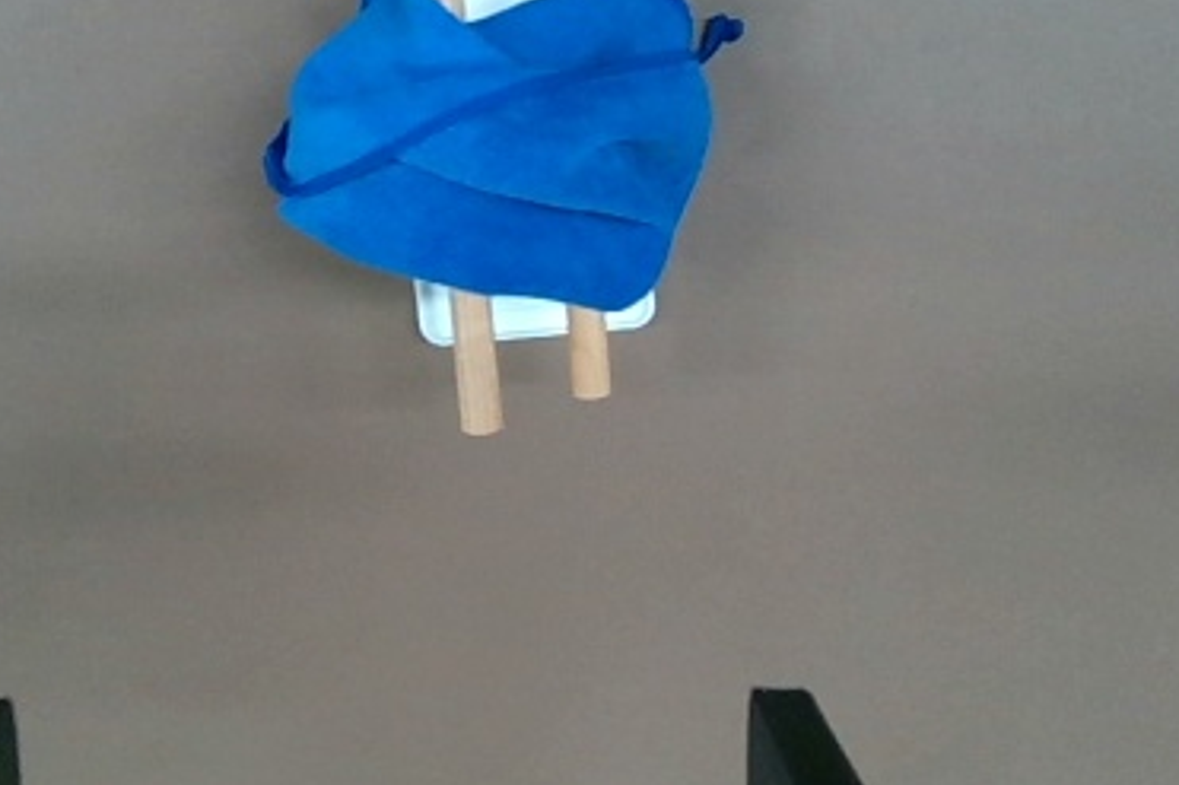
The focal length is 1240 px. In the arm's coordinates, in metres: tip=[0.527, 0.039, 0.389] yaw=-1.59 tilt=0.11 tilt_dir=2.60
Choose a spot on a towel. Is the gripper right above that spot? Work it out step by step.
Towel: at (510, 154)
Spot straight below the gripper: (481, 287)
Offset right in the picture ≈ 0.010 m
Offset up in the picture ≈ 0.047 m
Picture right, in the arm's axes = (cos(yaw), sin(yaw)) = (cos(-1.59), sin(-1.59)) = (-0.019, -1.000)
Picture up, in the arm's axes = (-sin(yaw), cos(yaw)) = (1.000, -0.019)
Move = offset right × picture right + offset up × picture up = 0.010 × (-0.019, -1.000) + 0.047 × (1.000, -0.019) = (0.047, -0.011) m
Goal = tip + move = (0.527, 0.039) + (0.047, -0.011) = (0.574, 0.028) m
Distance to move = √(0.047² + (-0.011)²) = 0.048 m
Lined up (within 0.02 m)? 0.048 ≥ 0.02, so no
